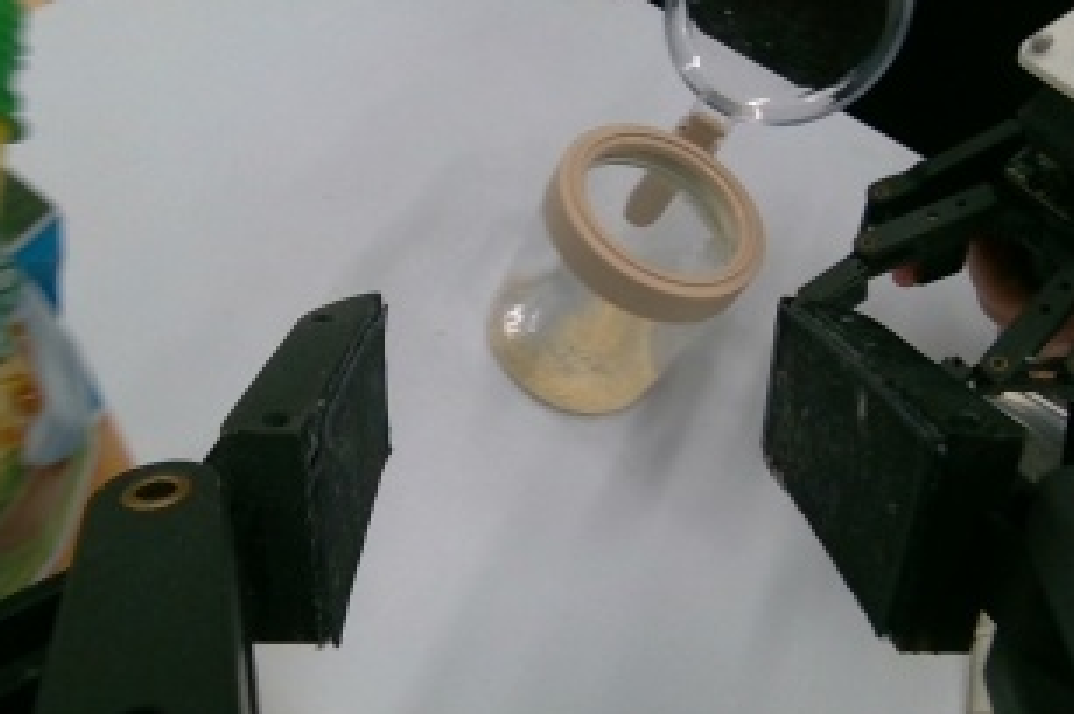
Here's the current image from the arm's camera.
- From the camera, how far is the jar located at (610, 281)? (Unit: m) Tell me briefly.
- The jar located at (610, 281) sits 0.252 meters from the camera.
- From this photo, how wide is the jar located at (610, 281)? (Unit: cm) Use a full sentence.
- The estimated width of the jar located at (610, 281) is 7.5 centimeters.
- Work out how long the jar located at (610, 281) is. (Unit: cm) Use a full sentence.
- Based on the photo, the length of the jar located at (610, 281) is estimated at 11.8 centimeters.
